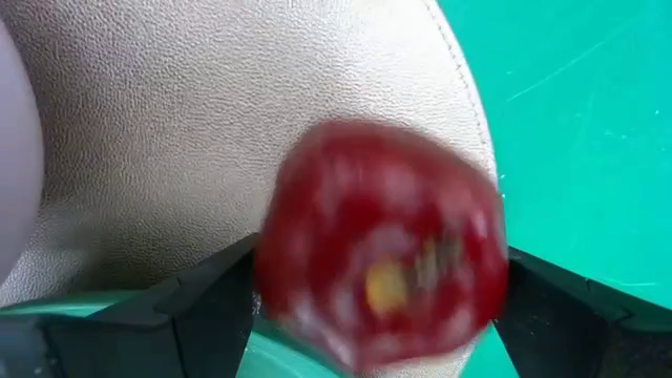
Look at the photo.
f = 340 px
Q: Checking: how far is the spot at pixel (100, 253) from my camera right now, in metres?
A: 0.141 m or so.
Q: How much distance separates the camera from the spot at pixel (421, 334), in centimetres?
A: 7.6 cm from the camera.
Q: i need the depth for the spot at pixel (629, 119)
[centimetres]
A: Its depth is about 13.9 cm.
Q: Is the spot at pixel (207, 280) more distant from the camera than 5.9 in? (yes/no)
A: no
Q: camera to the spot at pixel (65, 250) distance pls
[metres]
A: I'd say 0.139 m.
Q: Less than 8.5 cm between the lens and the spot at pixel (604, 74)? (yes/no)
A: no
